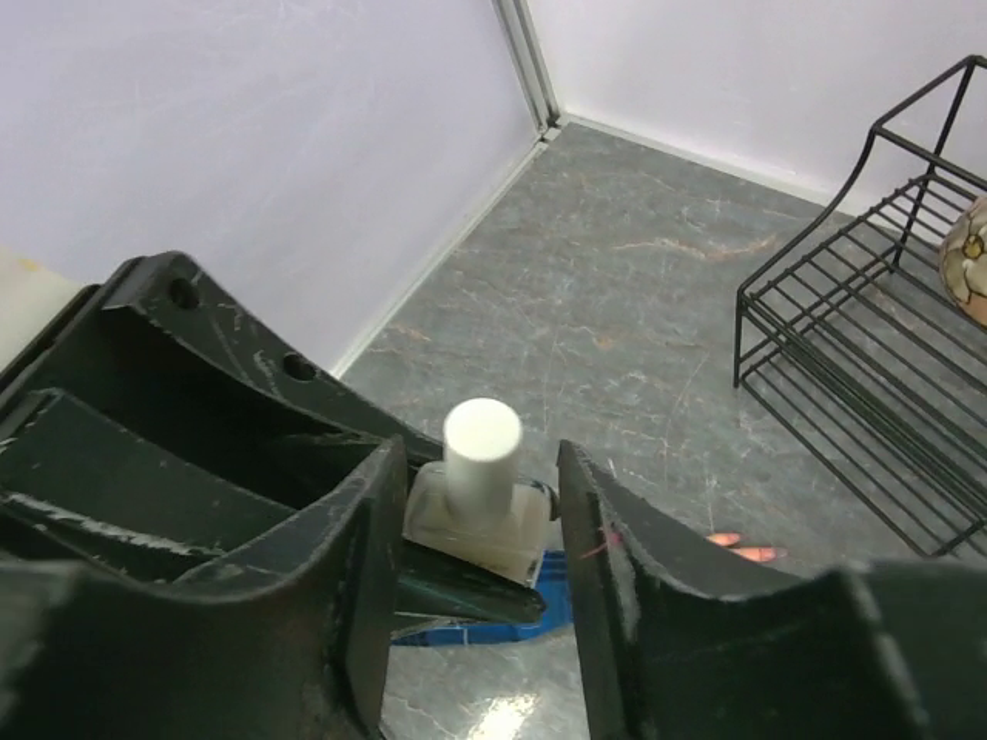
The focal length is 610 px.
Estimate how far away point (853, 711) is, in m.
0.04
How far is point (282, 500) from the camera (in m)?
0.18
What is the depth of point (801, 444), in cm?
55.7
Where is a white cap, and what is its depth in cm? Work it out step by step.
Pixel: (481, 430)
Endpoints: (446, 463), (515, 463)
Size in pixels = 515 - 446 = 69 px
True size ≈ 1.4 cm
Depth = focal length · true size / size in pixels = 610 · 1.4 / 69 = 12.4 cm
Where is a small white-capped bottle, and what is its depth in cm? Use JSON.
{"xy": [471, 509], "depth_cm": 13.6}
